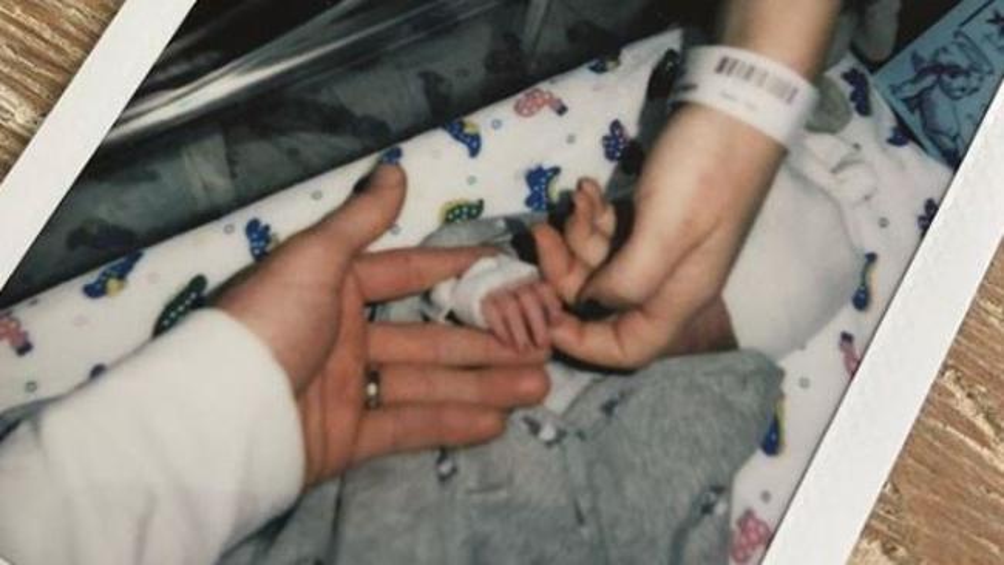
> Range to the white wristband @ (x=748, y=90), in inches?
30 inches
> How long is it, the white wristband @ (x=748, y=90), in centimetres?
6 centimetres
